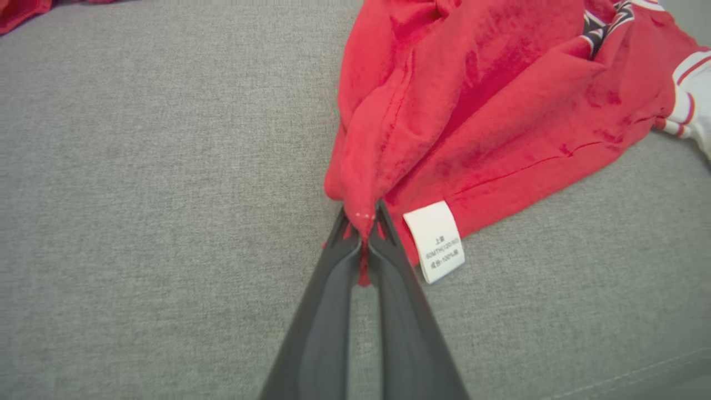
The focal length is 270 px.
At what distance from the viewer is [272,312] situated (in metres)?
0.120

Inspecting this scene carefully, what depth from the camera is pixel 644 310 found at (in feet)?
0.450

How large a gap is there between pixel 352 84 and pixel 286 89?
0.044 m

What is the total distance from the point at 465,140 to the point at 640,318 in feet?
0.441

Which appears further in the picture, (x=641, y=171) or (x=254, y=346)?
(x=641, y=171)

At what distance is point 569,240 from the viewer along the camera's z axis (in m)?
0.147

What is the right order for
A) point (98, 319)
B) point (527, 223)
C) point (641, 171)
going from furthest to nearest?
point (641, 171)
point (527, 223)
point (98, 319)

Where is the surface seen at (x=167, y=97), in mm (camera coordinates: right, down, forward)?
(-115, -57, 163)

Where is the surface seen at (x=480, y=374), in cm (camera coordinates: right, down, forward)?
(5.7, 8.4, 12.1)

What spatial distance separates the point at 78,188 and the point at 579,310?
266 millimetres

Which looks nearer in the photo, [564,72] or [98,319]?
[98,319]

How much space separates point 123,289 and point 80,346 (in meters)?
0.028

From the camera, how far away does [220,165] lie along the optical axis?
0.145 meters

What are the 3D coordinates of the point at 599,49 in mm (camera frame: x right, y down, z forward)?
(163, -94, 172)

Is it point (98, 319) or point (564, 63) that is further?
point (564, 63)

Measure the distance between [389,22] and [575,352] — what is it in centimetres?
22.3

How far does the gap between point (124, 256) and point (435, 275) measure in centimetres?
14.5

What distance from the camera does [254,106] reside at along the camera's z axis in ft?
0.536

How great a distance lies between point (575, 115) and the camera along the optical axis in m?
0.179

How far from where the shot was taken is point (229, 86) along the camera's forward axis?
6.65 inches

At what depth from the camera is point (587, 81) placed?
0.524ft

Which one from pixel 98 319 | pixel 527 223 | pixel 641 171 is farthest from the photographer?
pixel 641 171

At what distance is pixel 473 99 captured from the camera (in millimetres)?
158
